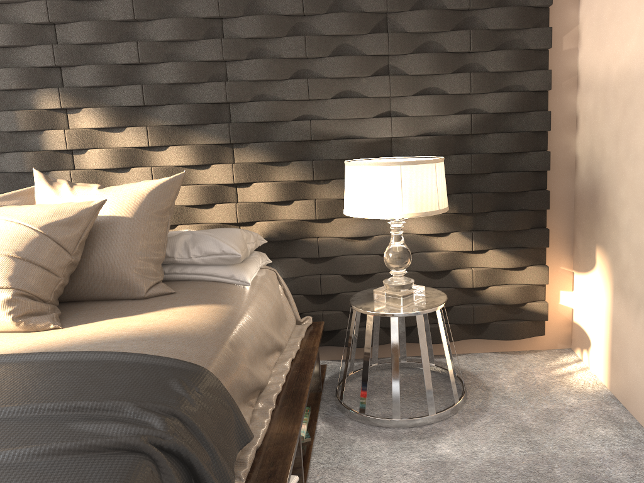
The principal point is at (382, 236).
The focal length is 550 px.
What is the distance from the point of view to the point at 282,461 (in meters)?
1.65

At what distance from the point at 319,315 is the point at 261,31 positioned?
1440mm

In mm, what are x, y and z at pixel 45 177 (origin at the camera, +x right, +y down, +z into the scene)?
(-1402, -245, 2300)

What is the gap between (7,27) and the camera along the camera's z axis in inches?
103

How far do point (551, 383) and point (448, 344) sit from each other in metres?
0.53

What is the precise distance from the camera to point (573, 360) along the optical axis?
115 inches

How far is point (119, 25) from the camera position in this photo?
2647 mm

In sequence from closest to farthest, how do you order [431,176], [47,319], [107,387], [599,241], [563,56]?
[107,387] → [47,319] → [431,176] → [599,241] → [563,56]

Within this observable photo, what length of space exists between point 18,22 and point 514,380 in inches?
116

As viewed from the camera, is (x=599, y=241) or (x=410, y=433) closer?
(x=410, y=433)

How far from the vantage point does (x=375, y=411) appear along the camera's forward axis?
8.08ft

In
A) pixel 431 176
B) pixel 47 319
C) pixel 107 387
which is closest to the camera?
pixel 107 387

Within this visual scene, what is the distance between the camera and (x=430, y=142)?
2763 mm

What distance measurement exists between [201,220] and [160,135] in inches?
18.1

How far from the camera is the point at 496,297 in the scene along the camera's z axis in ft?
9.62

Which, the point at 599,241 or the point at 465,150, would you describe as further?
the point at 465,150

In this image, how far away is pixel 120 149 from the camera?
273cm

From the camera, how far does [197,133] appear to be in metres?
2.76

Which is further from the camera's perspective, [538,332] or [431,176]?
[538,332]

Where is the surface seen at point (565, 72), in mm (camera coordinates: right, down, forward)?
(928, -835, 2816)

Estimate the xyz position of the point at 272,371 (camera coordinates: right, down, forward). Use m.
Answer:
(-0.45, 0.55, 2.25)

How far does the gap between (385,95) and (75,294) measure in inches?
63.7

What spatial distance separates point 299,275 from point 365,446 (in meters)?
1.00
